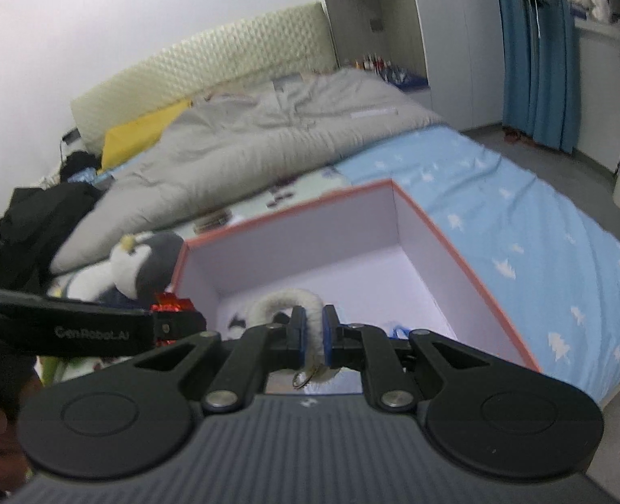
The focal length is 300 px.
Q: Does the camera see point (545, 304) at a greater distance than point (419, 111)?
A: Nope.
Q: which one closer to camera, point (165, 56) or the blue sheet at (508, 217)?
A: The blue sheet at (508, 217).
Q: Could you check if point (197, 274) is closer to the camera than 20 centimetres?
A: Nope.
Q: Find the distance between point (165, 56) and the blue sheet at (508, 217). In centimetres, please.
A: 196.9 centimetres.
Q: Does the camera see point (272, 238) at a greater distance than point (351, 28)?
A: Nope.
